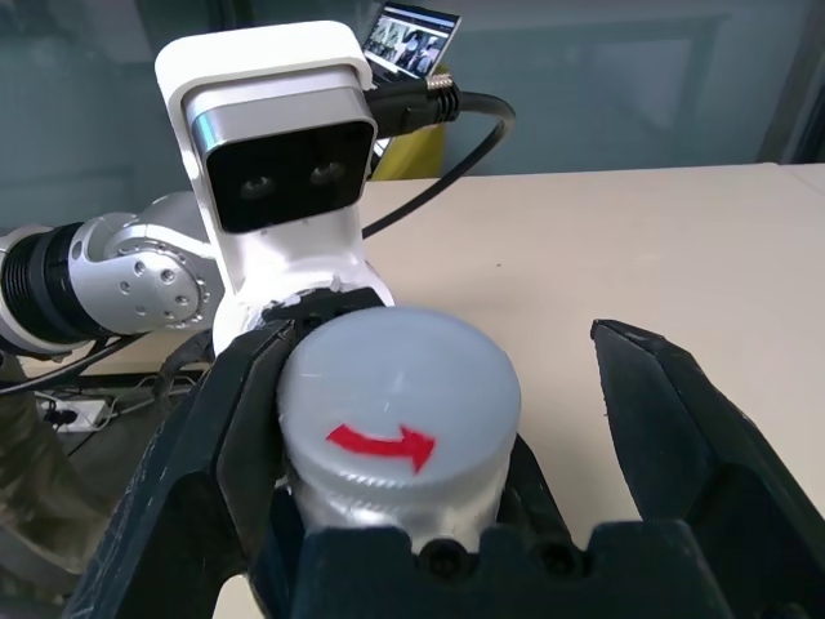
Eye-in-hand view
[INFO] estimated width of the grey cap: 0.05 metres
[INFO] distance camera to the grey cap: 0.10 metres
